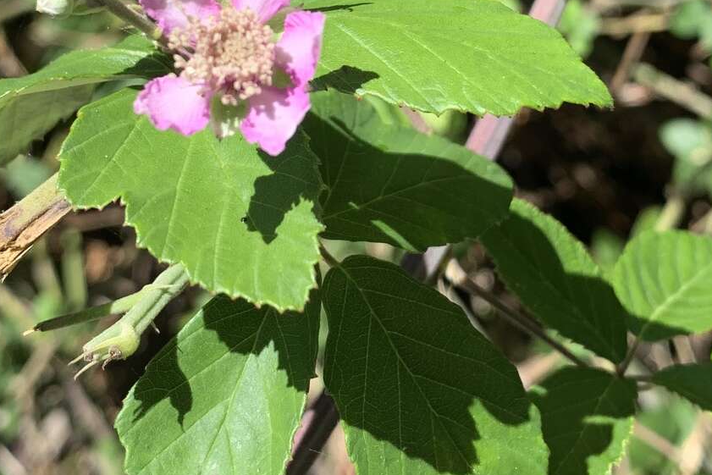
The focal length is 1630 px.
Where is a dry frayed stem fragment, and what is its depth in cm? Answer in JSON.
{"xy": [4, 234], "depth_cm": 20.2}
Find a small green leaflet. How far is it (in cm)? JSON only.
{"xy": [446, 52], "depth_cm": 20.2}
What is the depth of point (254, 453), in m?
0.203
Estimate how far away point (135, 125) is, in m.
0.199
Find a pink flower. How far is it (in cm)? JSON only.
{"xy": [233, 49], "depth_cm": 19.4}
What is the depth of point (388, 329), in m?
0.211
